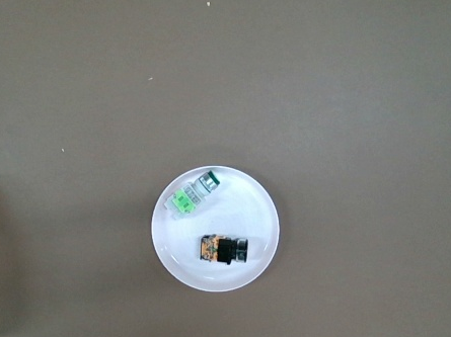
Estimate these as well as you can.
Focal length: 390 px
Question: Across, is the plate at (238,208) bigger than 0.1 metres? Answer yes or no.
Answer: yes

